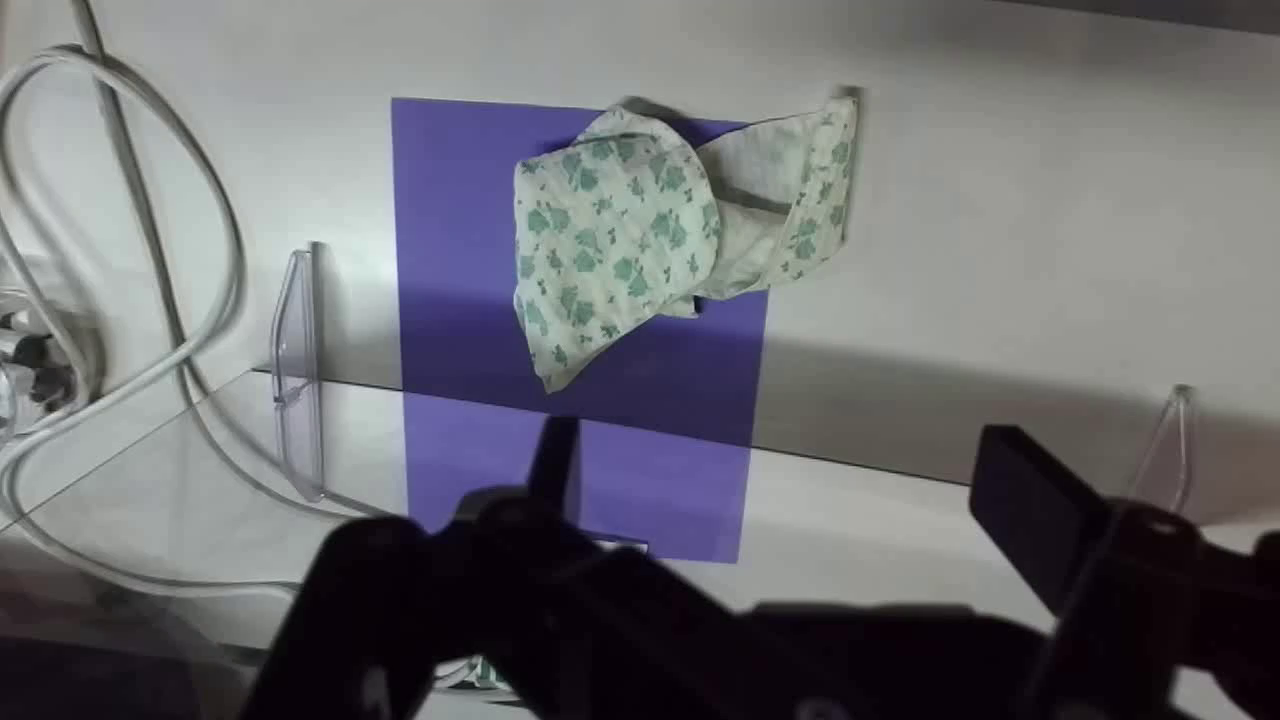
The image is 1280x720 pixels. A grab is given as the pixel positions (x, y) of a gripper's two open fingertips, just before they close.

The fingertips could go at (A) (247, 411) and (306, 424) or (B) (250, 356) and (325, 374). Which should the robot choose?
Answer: B

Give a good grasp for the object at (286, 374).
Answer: [[266, 350], [306, 360]]

